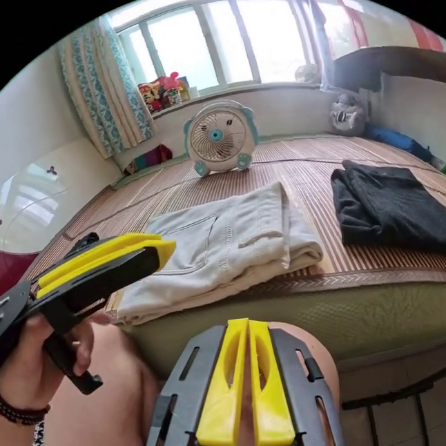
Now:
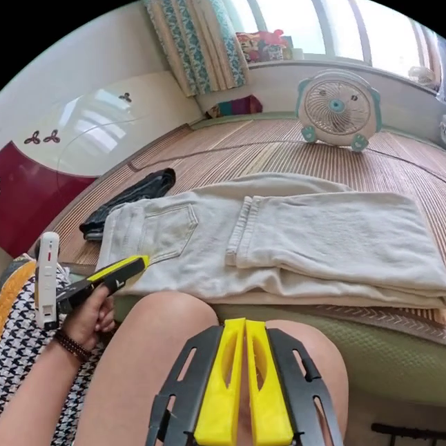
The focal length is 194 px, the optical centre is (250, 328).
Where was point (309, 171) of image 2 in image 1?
[199, 202]
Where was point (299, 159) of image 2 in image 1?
[192, 195]
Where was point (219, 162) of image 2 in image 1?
[131, 217]
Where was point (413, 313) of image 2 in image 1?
[285, 276]
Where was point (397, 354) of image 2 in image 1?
[282, 315]
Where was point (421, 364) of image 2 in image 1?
[312, 315]
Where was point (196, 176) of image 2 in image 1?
[114, 234]
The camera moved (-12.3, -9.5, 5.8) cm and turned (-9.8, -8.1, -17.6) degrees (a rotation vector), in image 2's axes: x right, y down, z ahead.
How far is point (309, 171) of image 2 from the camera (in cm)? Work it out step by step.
Match in image 1: (199, 202)
Lens distortion: too large to triangulate
Depth ≈ 44.7 cm
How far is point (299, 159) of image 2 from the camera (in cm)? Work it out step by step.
Match in image 1: (192, 195)
Lens distortion: too large to triangulate
Depth ≈ 48.8 cm
